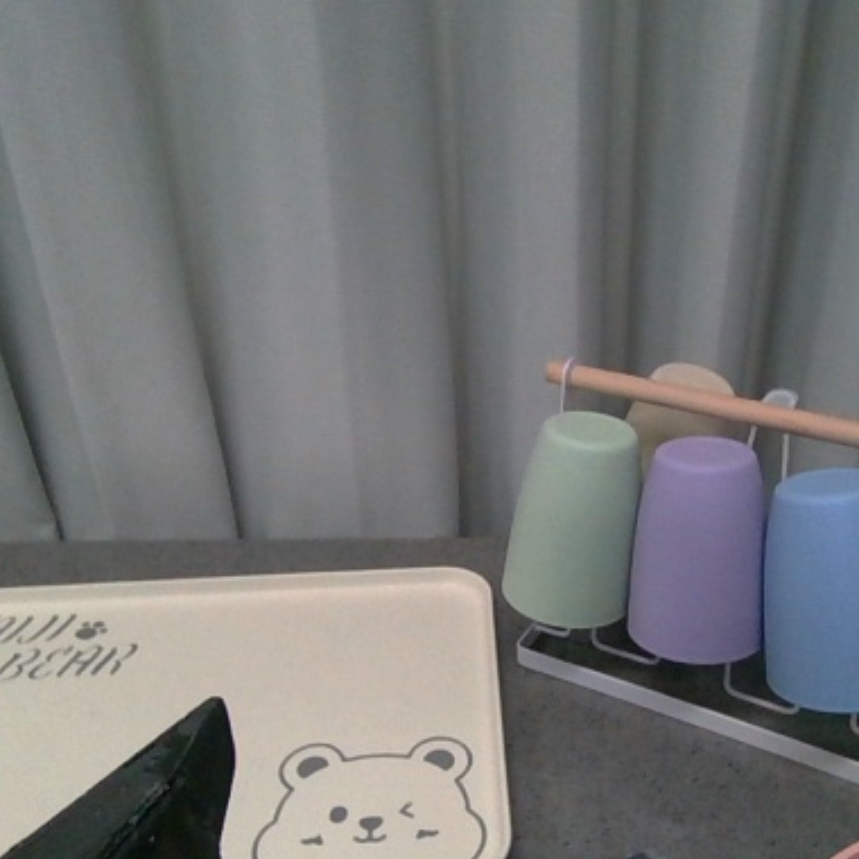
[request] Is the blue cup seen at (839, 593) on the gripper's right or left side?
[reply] right
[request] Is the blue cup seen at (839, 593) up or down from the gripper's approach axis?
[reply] down
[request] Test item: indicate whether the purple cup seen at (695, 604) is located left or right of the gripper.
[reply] right
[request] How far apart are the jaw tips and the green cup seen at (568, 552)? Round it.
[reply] 0.39 metres
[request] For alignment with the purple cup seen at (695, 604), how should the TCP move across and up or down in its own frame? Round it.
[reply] right by 0.08 metres and down by 0.20 metres
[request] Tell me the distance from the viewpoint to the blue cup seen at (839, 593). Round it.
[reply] 0.42 metres
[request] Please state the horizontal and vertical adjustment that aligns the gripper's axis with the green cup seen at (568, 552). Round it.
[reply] right by 0.02 metres and down by 0.19 metres
